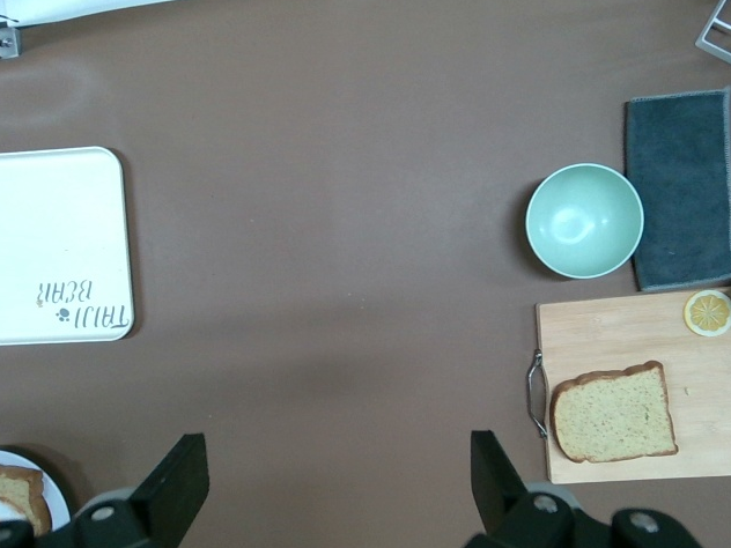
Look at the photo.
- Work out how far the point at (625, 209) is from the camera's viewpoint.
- 52.3 centimeters.
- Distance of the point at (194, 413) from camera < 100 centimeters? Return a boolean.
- True
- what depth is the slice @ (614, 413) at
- 54.6 centimeters.
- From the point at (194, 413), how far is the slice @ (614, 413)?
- 55.1 centimeters.
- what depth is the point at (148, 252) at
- 61.6 centimeters.
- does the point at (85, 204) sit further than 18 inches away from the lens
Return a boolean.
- True
